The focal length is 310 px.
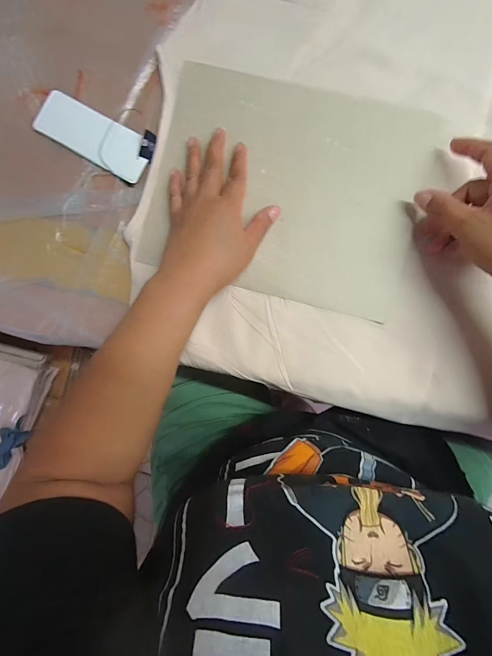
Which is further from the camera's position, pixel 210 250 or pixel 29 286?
pixel 29 286

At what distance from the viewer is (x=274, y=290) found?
0.30m

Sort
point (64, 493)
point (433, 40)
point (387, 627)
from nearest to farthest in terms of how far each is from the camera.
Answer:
1. point (387, 627)
2. point (64, 493)
3. point (433, 40)

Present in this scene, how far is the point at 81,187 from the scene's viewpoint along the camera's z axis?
1.016ft

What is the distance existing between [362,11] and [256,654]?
474mm

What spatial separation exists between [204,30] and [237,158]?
0.13 meters

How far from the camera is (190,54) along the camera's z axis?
0.30m

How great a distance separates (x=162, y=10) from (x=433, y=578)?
500 millimetres

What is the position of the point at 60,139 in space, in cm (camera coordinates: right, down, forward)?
(-18.7, -19.1, 31.2)

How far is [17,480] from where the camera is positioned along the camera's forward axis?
0.23m

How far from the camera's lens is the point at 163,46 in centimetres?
29.7

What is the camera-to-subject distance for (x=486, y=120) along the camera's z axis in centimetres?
29.0

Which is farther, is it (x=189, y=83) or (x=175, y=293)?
(x=189, y=83)

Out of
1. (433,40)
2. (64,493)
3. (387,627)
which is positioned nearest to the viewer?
(387,627)

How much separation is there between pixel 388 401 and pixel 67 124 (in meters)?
0.42

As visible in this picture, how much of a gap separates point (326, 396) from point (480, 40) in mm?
362

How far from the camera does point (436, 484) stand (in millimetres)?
326

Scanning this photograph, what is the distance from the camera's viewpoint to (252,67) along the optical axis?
0.30 meters

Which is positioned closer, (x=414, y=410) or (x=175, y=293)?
(x=175, y=293)

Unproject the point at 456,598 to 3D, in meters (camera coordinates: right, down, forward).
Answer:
(0.107, 0.137, 0.156)

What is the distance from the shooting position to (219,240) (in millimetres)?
256

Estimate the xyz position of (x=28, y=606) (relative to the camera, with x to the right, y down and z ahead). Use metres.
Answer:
(-0.133, 0.170, 0.188)

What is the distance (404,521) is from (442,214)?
0.23 meters
